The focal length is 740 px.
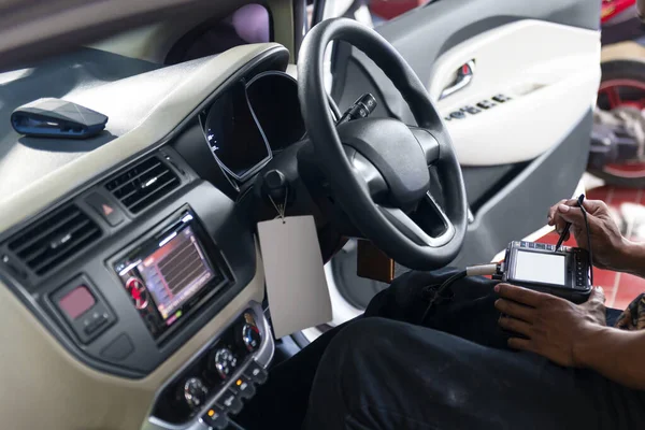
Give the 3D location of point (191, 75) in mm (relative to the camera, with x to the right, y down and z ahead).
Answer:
(-205, -218, 1155)

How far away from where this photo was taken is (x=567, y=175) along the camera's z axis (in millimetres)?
2086

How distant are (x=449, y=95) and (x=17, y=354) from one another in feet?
4.11

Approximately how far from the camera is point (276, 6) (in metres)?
1.62

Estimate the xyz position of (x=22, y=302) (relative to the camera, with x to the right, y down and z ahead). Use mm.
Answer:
(-336, 98, 824)

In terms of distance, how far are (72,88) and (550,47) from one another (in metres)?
1.23

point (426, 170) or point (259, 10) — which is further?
point (259, 10)

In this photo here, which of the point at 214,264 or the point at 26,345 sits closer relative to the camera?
the point at 26,345

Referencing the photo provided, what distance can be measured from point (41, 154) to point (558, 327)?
76cm

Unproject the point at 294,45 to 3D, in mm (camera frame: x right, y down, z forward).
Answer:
(-63, -375, 1632)

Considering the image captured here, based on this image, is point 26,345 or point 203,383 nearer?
point 26,345

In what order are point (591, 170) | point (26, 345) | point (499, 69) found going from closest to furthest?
1. point (26, 345)
2. point (499, 69)
3. point (591, 170)

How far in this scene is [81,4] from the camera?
1.22 m

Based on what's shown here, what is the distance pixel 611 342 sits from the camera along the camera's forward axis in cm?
96

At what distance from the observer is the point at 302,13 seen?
1.63 meters

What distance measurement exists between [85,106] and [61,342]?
1.52ft

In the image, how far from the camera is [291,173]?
1080mm

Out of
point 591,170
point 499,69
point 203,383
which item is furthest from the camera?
point 591,170

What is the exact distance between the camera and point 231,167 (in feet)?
4.01

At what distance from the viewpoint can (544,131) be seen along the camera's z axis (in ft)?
6.41

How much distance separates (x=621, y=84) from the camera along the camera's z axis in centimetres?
278

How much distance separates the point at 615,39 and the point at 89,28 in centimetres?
223

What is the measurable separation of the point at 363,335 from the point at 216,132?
42cm
